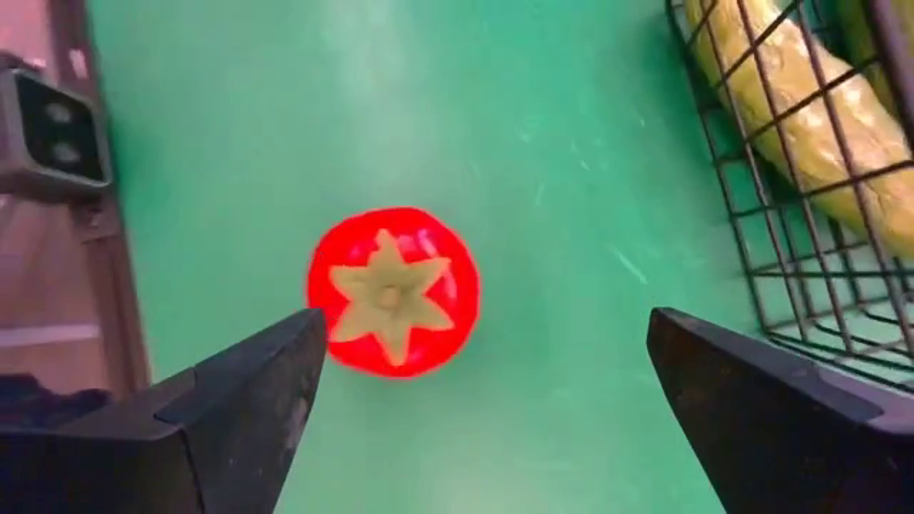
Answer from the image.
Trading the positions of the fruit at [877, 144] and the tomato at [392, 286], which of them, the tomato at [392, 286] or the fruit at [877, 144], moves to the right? the tomato
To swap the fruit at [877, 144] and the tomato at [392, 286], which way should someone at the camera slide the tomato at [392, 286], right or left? right
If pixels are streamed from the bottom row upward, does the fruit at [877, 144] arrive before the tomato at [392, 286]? no
